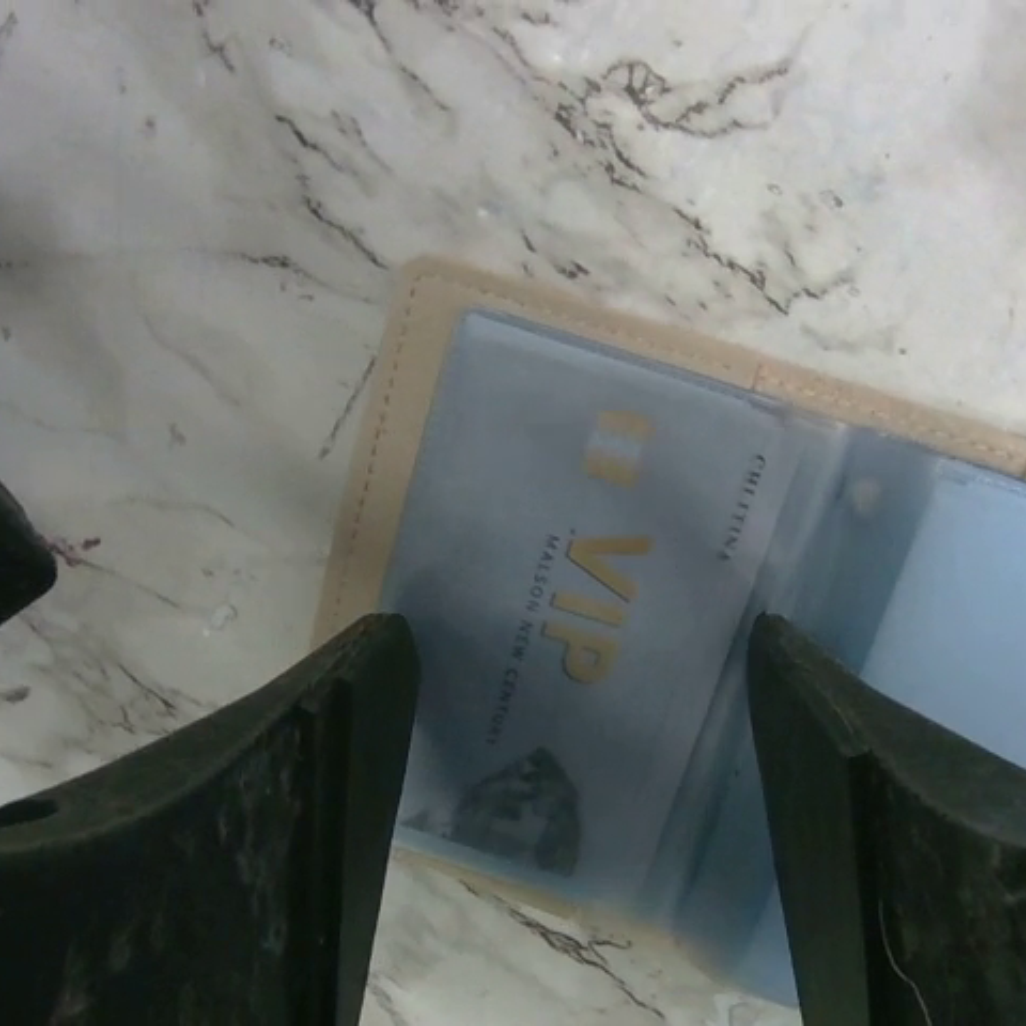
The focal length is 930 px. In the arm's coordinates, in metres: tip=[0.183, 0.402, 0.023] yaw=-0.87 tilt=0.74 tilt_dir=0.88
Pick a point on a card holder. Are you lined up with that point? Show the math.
Card holder: pixel (627, 486)
Where the gripper would land if lowered straight down: (587, 623)
Error right in the picture ≈ 0.007 m
Error up in the picture ≈ 0.024 m
Picture right, in the arm's axes = (cos(yaw), sin(yaw)) = (cos(-0.87), sin(-0.87)) = (0.645, -0.764)
Picture up, in the arm's axes = (-sin(yaw), cos(yaw)) = (0.764, 0.645)
Move = error right × picture right + error up × picture up = 0.007 × (0.645, -0.764) + 0.024 × (0.764, 0.645) = (0.023, 0.010) m
Target = tip + move = (0.183, 0.402) + (0.023, 0.010) = (0.206, 0.412) m
Length of the move = √(0.023² + 0.010²) = 0.025 m
Lined up (within 0.02 m)? 0.025 ≥ 0.02, so no
